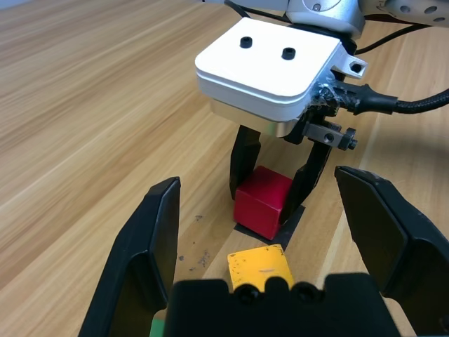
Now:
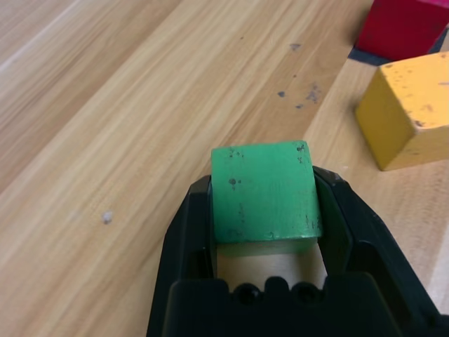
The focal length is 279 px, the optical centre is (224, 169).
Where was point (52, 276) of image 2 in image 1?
out of view
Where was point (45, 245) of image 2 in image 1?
out of view
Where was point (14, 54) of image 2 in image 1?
out of view
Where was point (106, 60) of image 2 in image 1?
[61, 221]
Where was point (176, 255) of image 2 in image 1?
on the gripper
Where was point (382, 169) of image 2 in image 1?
hidden
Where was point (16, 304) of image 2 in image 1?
out of view
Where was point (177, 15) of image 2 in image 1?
[122, 186]
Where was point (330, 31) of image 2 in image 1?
[225, 207]
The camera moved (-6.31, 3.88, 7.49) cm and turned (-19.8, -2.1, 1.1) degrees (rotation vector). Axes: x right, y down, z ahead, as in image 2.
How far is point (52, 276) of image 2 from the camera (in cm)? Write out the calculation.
Same point in image 1: out of view, so can't triangulate
Depth by eye ≈ 14.1 cm
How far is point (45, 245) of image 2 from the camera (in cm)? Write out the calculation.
Same point in image 1: out of view, so can't triangulate
Depth by eye ≈ 14.8 cm
